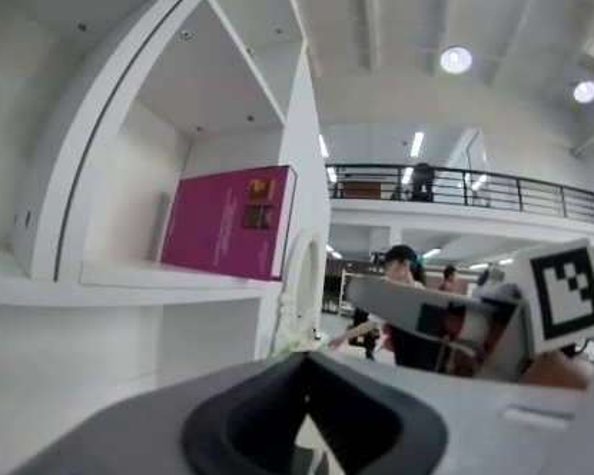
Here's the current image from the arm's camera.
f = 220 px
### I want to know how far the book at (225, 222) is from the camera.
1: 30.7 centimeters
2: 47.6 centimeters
1

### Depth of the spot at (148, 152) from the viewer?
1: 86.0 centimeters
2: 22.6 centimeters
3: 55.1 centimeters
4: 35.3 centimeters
4

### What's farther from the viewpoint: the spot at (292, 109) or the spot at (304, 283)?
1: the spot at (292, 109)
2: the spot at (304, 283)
2

